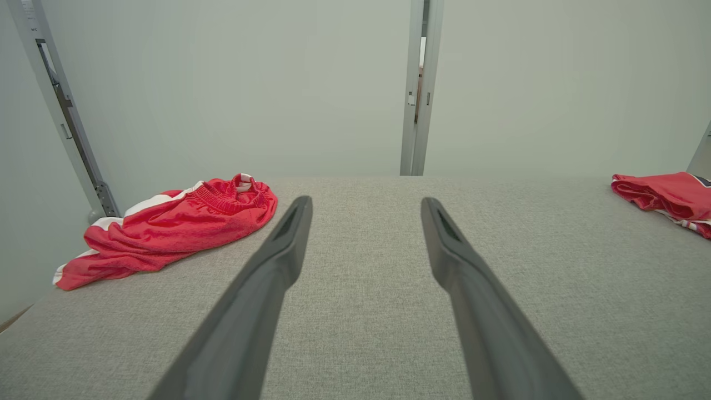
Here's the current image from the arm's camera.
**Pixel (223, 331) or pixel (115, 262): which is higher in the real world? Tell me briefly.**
Pixel (223, 331) is higher.

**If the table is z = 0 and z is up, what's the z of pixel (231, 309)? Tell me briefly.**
It's 7.0 in up.

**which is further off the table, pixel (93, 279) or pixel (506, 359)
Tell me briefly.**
It's pixel (506, 359).

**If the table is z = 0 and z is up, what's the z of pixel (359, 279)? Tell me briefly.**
Its height is 0.0 in.

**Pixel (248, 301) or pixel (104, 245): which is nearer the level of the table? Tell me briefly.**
It's pixel (104, 245).

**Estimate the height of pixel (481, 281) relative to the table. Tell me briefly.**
Its height is 6.9 in.

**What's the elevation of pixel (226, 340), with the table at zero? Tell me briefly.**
It's 7.0 in up.

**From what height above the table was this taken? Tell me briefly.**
The camera is at 9.1 in.

